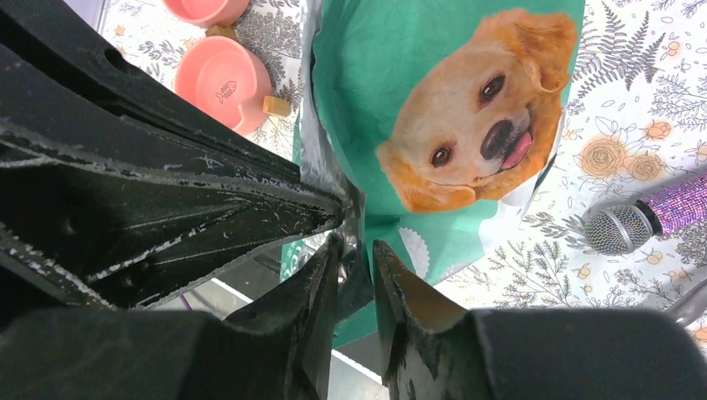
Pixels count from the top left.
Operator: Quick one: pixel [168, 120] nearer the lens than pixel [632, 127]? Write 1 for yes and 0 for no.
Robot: 1
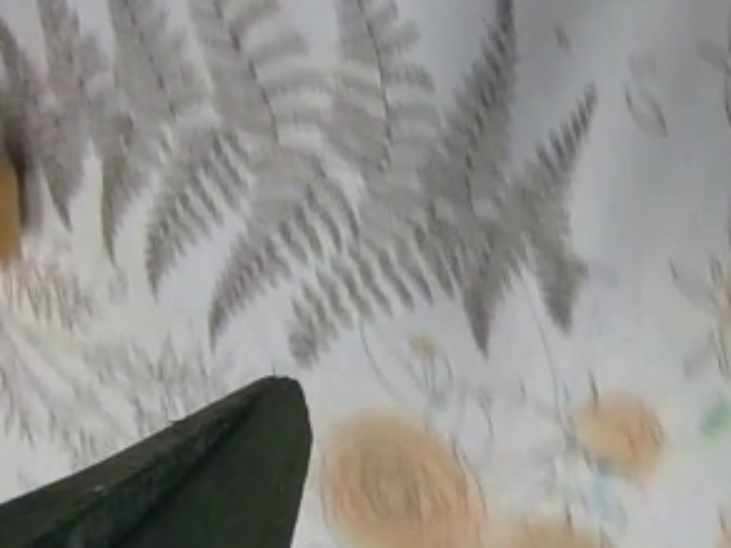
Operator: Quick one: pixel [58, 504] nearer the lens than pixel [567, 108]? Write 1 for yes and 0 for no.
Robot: 1
